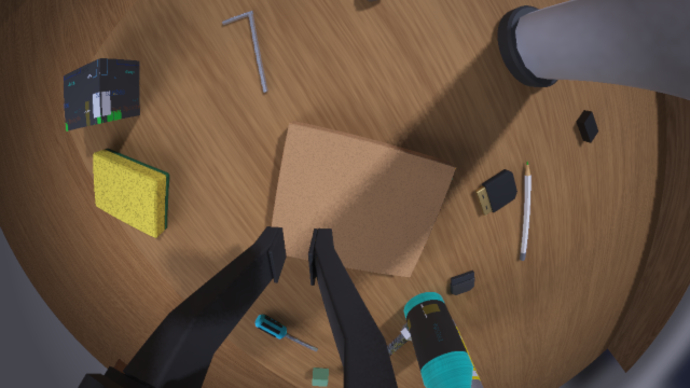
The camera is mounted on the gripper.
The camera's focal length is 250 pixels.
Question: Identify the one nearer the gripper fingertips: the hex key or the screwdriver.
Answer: the hex key

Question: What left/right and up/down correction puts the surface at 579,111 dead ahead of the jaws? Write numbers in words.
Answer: right thirteen inches, then up four inches

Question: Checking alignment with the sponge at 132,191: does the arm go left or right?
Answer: left

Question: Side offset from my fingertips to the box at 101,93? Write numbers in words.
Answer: left eight inches

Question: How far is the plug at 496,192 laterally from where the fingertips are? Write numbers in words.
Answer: right seven inches

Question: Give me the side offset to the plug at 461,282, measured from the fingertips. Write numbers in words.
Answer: right seven inches

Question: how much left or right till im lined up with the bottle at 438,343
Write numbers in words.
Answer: right five inches

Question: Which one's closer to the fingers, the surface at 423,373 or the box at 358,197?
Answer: the box at 358,197

